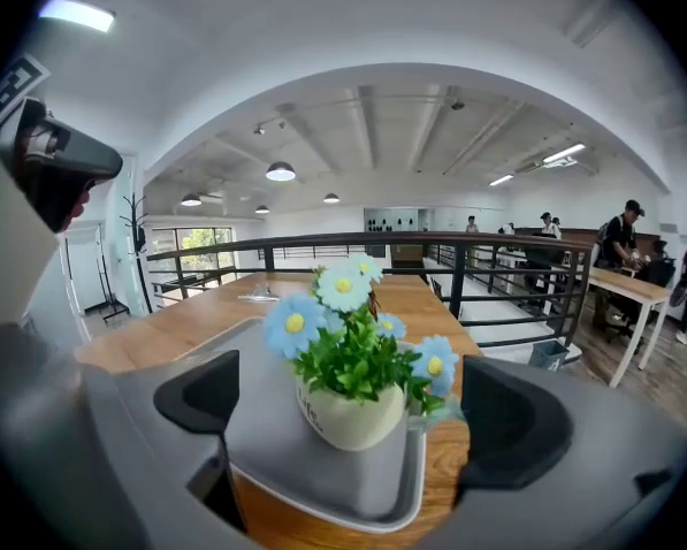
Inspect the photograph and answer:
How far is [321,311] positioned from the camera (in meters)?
0.09

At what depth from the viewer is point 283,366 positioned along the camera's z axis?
0.875ft

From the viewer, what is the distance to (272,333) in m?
0.09

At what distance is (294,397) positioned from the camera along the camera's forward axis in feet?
0.66

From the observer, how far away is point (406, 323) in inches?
16.58

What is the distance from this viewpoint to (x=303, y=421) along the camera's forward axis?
16.6cm
